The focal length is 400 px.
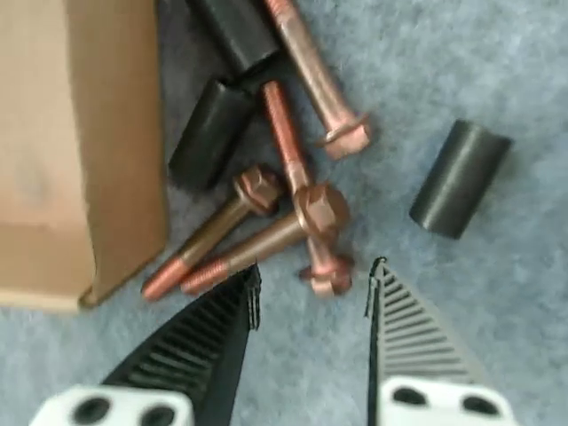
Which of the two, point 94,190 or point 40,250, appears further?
point 40,250

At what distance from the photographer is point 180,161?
142mm

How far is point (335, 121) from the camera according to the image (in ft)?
0.428

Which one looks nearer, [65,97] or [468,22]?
[468,22]

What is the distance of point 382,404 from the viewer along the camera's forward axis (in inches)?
2.86

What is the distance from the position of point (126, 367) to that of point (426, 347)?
6.4 cm

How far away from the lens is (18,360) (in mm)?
206

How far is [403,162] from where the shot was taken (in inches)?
5.57

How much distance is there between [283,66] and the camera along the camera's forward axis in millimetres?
139

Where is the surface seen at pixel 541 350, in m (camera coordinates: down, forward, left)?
(0.052, 0.152, -0.098)

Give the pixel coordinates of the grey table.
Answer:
(497, 53)

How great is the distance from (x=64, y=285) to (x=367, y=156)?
0.108 metres

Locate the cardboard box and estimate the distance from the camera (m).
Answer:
[81,151], 0.104 m

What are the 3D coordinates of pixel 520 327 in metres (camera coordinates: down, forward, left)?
(0.043, 0.151, -0.089)

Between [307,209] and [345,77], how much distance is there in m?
0.047

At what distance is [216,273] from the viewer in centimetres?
15.8

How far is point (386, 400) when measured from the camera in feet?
0.241

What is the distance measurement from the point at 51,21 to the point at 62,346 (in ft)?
0.480

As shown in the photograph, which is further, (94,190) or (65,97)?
(65,97)
